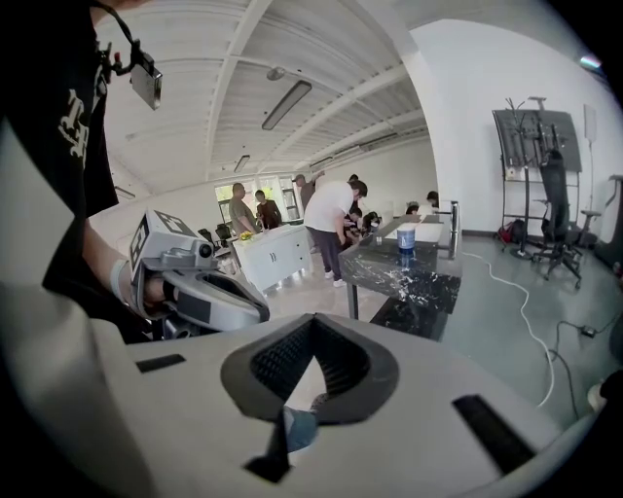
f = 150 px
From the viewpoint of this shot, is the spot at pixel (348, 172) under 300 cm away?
No.
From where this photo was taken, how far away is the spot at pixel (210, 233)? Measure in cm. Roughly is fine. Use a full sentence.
The camera sees the spot at pixel (210, 233) at a depth of 443 cm.
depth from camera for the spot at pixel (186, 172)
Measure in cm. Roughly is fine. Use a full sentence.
The spot at pixel (186, 172) has a depth from the camera of 311 cm.
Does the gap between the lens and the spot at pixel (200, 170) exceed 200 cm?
Yes.
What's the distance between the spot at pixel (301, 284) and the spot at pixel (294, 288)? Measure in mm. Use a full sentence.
Measured in 3D, the distance from the spot at pixel (301, 284) to the spot at pixel (294, 288) is 123 mm.
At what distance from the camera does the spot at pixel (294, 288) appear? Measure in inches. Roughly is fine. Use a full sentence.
From the viewpoint of this photo, the spot at pixel (294, 288) is 81 in away.
